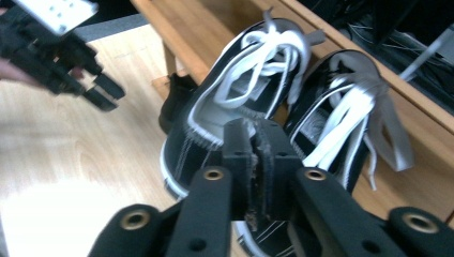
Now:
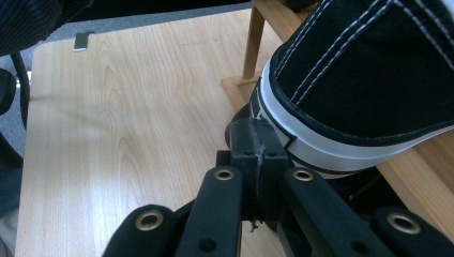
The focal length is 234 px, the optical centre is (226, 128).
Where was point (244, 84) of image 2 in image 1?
[169, 81]
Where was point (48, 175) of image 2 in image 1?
[18, 181]
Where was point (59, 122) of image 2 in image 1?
[16, 139]
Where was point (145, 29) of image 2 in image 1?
hidden
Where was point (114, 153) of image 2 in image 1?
[72, 154]
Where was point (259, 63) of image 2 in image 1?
[181, 63]
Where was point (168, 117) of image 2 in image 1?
[113, 118]
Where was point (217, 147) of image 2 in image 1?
[156, 132]
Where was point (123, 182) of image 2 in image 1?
[85, 173]
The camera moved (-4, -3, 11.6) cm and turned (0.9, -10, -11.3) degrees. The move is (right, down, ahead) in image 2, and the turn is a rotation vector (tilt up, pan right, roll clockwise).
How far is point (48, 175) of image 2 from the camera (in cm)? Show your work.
In image 1: (18, 181)
Lens distortion: small
Corrected for the turn = (18, 181) rotated by (-0.9, 10, 11.3) degrees = (76, 145)
Parallax in y = 145 - 175 = -30 px
Pixels from centre = 145 - 128 = 17 px
Depth = (focal length · move down - pixels from centre · move ahead) / parallax = (234 · (-3) - 17 · 11.6) / (-30) = (-702 - 197.2) / (-30) = -899.2 / (-30) = 30.0 cm
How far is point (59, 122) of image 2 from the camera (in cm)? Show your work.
In image 1: (16, 139)
Lens distortion: small
Corrected for the turn = (16, 139) rotated by (-0.9, 10, 11.3) degrees = (81, 109)
Parallax in x = 81 - 59 = 22 px
Pixels from centre = 81 - 226 = -145 px
Depth = (focal length · move right - pixels from centre · move ahead) / parallax = (234 · (-4) - (-145) · 11.6) / 22 = (-936 - (-1682)) / 22 = 746 / 22 = 33.9 cm
